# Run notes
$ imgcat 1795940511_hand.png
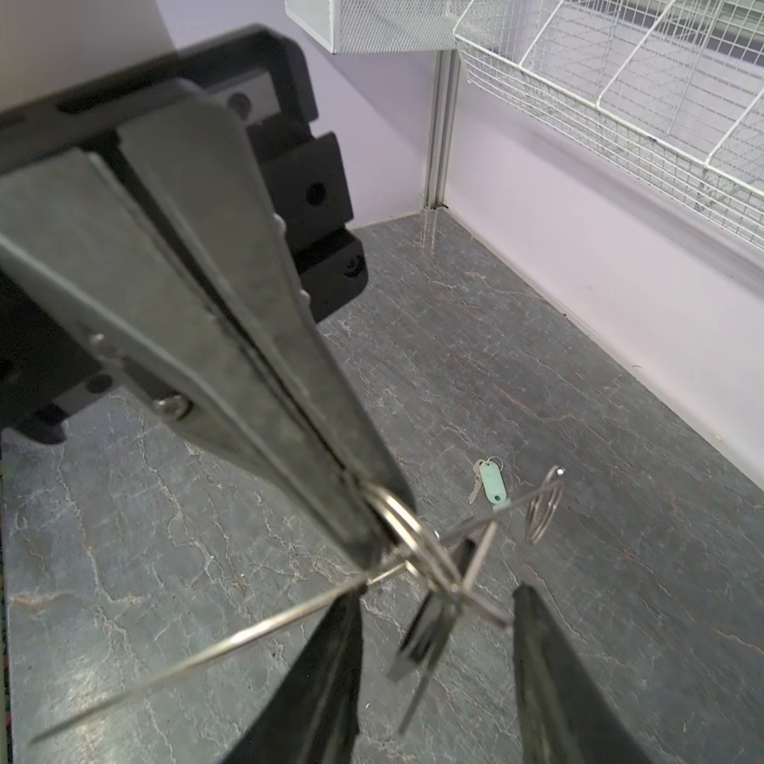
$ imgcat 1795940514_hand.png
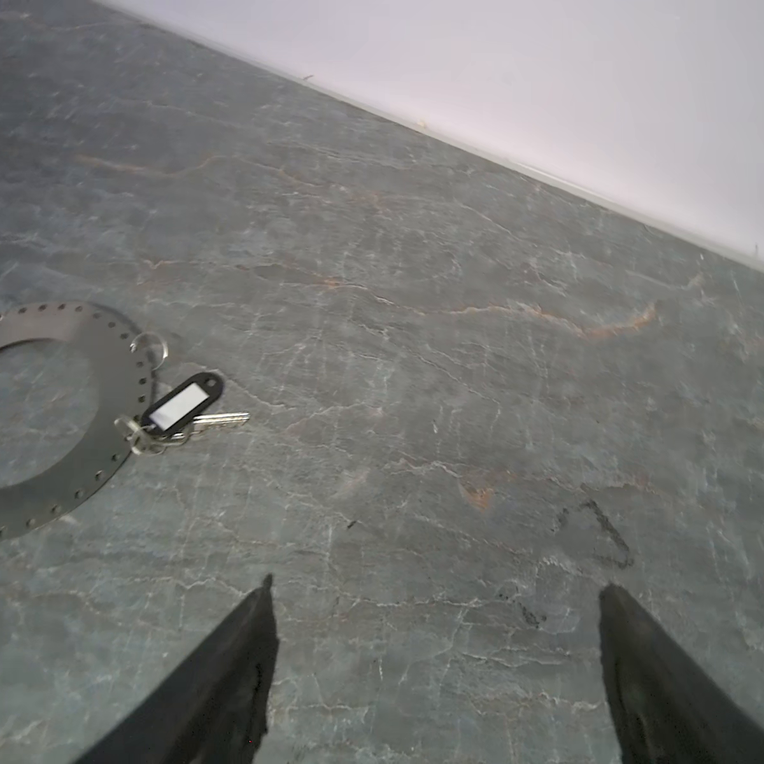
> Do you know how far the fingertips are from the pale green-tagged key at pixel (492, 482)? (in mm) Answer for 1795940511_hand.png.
393 mm
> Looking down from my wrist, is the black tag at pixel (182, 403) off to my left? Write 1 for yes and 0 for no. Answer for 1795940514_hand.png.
1
